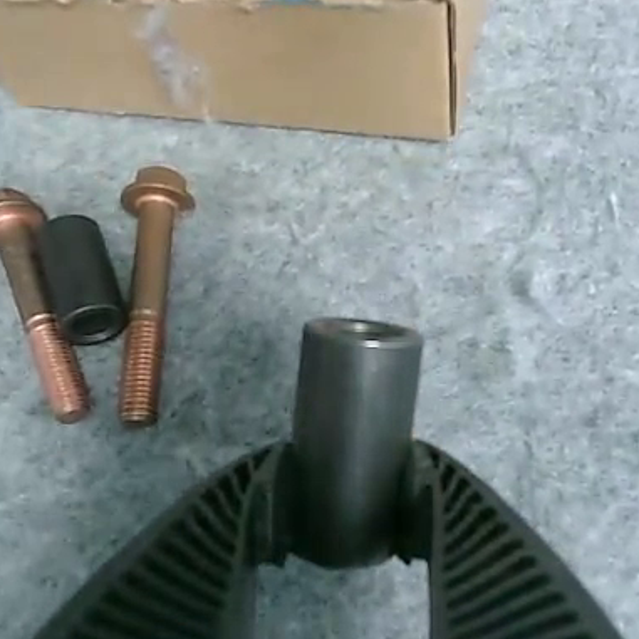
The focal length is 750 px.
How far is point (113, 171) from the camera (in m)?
0.240
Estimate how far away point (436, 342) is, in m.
0.200
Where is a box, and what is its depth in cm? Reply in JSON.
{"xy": [198, 61], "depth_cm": 21.2}
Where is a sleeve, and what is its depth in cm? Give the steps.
Position in the image: (356, 421)
Edges: (292, 437), (408, 450)
Span in the image = √((408 − 292)² + (450 − 437)²) = 117 px
True span ≈ 1.9 cm
Distance = focal length × true span ÷ span in the image = 750 × 1.9 ÷ 117 = 12.2 cm
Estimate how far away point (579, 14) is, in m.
0.253
